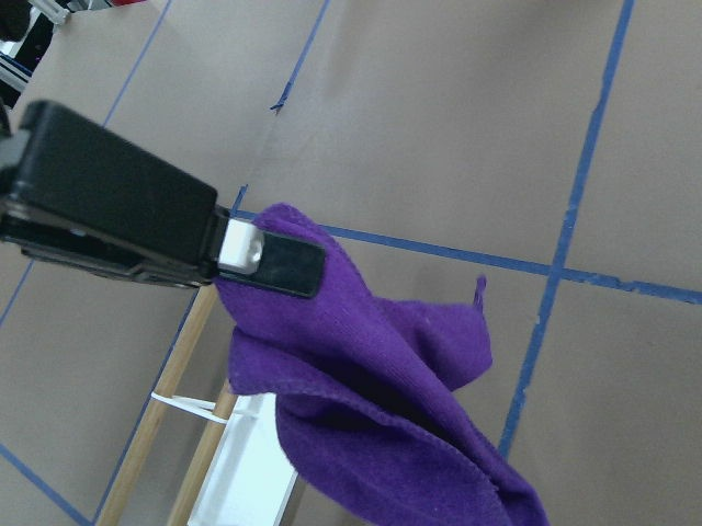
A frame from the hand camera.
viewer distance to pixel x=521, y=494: 0.252 metres
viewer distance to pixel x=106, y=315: 0.701 metres
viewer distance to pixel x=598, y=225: 0.429 metres
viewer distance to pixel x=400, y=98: 0.589 metres
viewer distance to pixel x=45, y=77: 1.111 metres
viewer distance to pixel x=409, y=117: 0.573 metres
